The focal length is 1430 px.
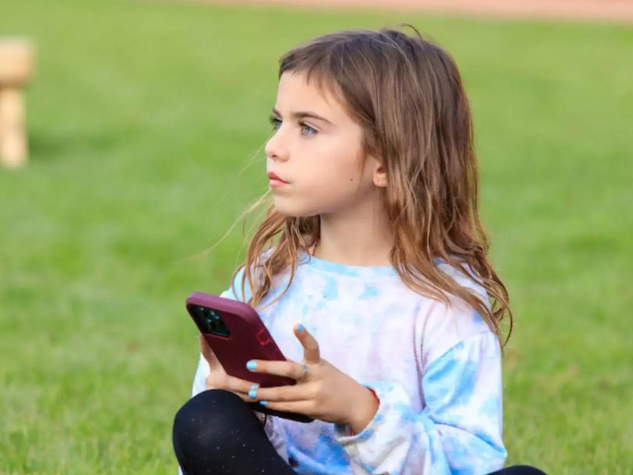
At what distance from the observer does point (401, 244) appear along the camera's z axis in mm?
2895

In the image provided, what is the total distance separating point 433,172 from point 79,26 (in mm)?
13153

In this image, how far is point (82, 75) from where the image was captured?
12.8m

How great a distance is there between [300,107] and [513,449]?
5.46ft

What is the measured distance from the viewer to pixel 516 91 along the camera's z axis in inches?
479

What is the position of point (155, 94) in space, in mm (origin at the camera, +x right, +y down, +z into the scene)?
(-1333, -1184, 11798)

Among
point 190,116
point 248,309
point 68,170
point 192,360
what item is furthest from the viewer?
point 190,116

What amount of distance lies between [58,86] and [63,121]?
5.65ft

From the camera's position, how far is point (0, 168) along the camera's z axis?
8.71 metres

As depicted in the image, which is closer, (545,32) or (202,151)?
(202,151)

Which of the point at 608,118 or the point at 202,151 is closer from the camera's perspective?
the point at 202,151

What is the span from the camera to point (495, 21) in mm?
16126

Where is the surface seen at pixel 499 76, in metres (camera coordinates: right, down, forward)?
(1.64, -1.45, 12.86)

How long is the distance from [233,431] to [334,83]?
2.33ft

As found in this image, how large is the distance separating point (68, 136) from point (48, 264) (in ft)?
12.7

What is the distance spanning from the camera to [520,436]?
13.9 feet

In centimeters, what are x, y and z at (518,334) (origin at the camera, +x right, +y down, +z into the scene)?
(77, 37, 551)

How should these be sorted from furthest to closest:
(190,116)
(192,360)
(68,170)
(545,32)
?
1. (545,32)
2. (190,116)
3. (68,170)
4. (192,360)

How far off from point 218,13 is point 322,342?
46.7ft

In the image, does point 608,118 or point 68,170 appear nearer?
point 68,170

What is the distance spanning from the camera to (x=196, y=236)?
6908 mm

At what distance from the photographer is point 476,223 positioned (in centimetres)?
301

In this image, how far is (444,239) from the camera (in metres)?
2.93
